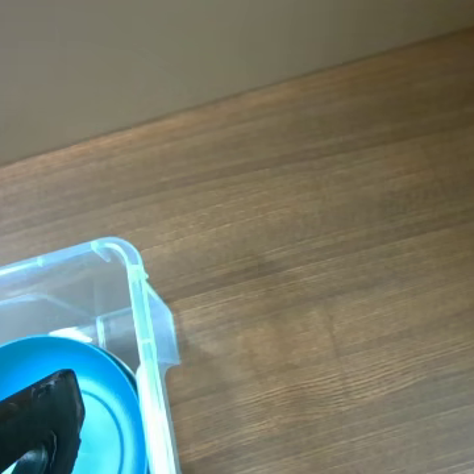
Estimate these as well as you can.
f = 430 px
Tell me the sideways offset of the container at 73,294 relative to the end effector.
I'd say 19.6 centimeters to the left.
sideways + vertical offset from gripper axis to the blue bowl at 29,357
Shift 23.4 centimeters to the left and 17.9 centimeters down.
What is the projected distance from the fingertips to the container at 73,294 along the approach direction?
Something like 24.2 centimeters.
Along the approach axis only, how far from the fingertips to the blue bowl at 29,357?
About 21.9 centimeters along the axis.
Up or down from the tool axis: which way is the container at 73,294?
Shift down.
